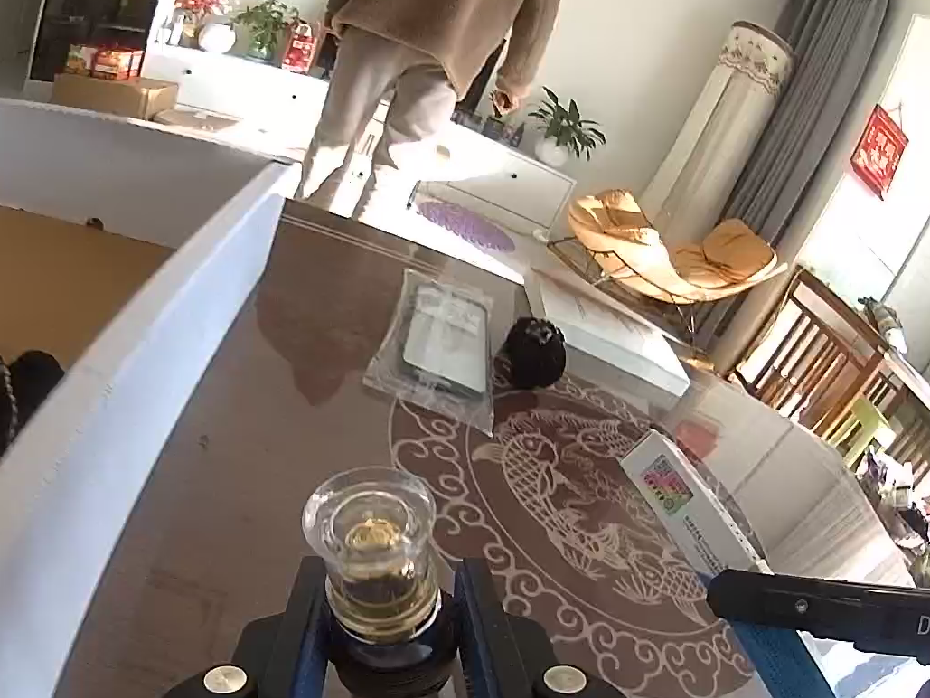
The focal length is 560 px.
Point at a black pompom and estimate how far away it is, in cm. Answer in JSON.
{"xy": [533, 353], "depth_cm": 44.0}
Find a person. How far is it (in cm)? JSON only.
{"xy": [447, 5], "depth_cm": 100.1}
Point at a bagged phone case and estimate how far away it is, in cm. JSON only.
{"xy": [447, 349], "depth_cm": 44.1}
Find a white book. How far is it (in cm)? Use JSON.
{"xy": [610, 331], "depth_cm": 59.5}
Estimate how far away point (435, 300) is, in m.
0.503
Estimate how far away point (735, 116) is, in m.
2.079
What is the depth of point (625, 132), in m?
2.529
